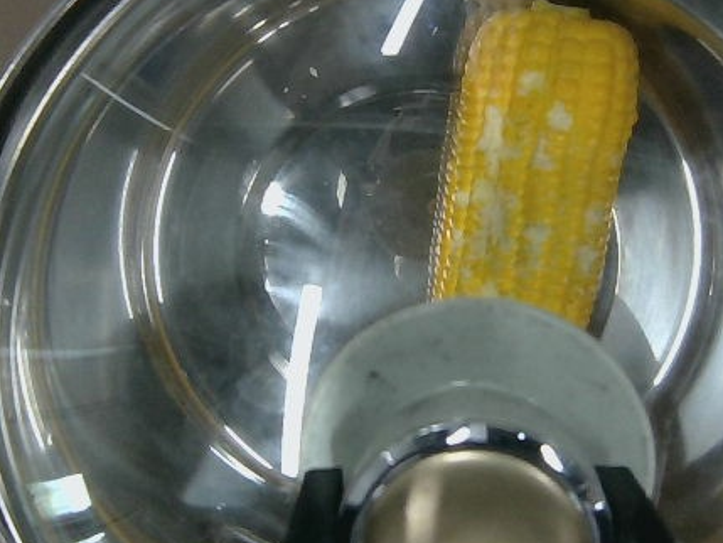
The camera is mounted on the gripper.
between the point at 381,107 and the knob at 477,540 which is further from camera
Answer:
point at 381,107
Can you see whether the point at 108,19 or the point at 133,317 is farther from the camera?
Answer:
point at 133,317
In this picture, how far from the camera is the point at 7,523 (mm)? Digits only.
Answer:
205
How far does the point at 381,107 sit from the knob at 477,540 (mm)? Digits only.
Answer:
172
